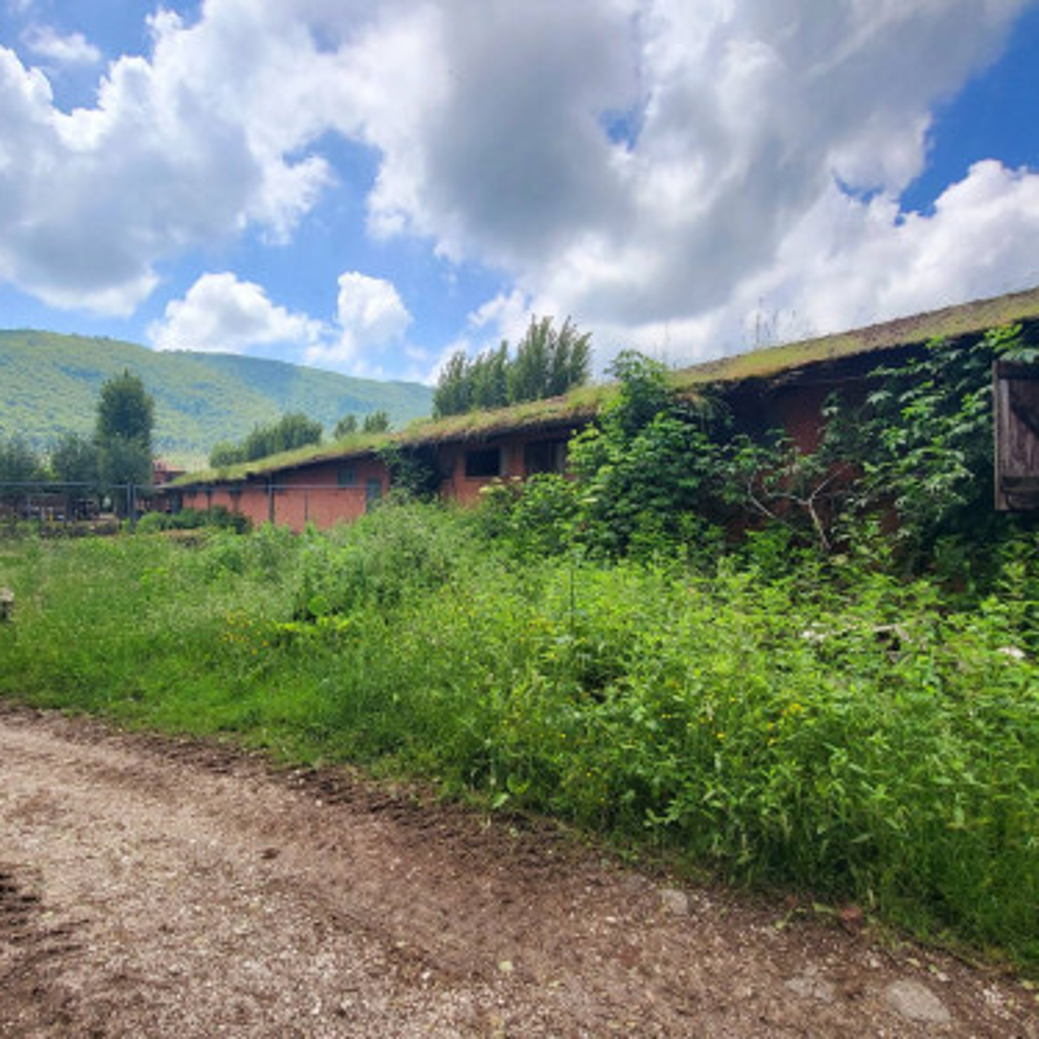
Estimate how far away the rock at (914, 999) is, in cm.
189.4
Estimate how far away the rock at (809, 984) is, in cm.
195.4
